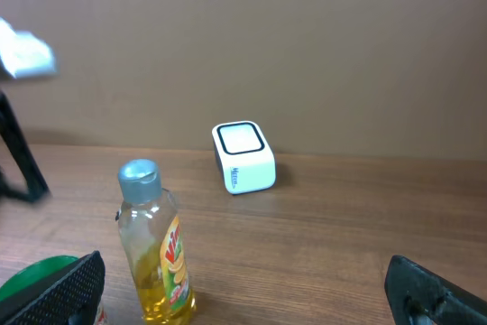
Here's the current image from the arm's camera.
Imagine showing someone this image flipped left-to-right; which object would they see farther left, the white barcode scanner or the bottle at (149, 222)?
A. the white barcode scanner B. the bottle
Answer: A. the white barcode scanner
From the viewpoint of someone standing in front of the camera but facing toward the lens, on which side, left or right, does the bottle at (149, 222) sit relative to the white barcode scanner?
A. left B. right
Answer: B. right
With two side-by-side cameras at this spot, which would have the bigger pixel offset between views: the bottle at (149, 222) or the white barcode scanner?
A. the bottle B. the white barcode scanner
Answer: A. the bottle
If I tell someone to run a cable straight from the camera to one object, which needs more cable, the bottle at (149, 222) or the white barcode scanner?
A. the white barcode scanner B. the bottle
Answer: A. the white barcode scanner
